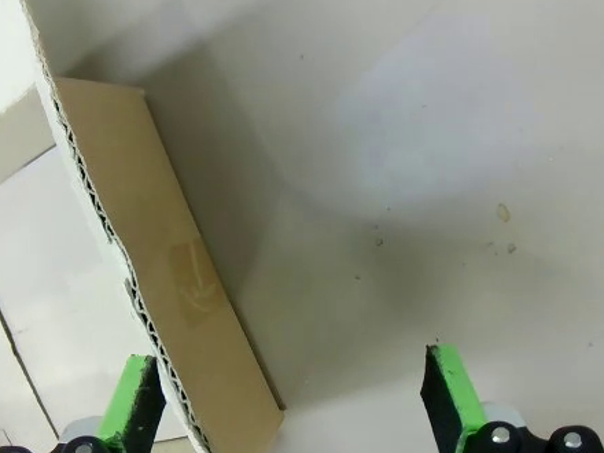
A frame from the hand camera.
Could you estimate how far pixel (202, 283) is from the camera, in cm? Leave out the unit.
30.9
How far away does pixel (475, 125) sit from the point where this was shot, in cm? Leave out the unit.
27.6
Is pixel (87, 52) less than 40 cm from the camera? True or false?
true
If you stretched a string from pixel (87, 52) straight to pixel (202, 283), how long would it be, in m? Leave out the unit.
0.190
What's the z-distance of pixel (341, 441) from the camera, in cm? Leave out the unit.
33.3
